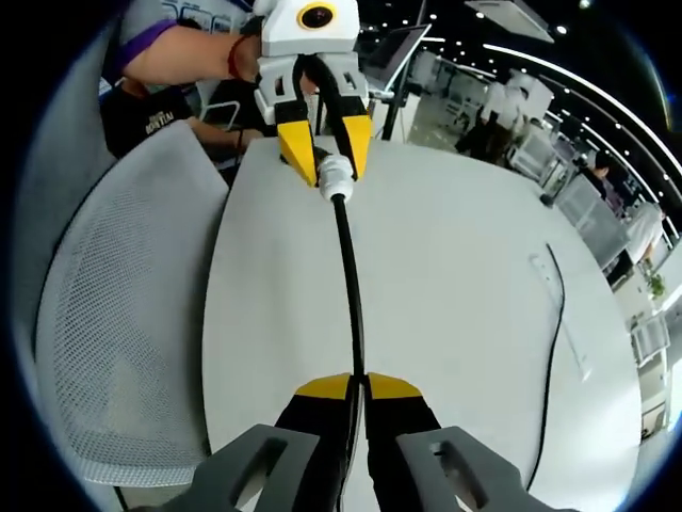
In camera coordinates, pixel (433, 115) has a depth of 392.5 cm.
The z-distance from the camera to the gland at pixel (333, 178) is 11.7 cm.
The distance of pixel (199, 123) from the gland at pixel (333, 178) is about 97.5 cm.
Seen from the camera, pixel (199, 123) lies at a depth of 64.4 cm.
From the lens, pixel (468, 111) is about 326.3 cm away.
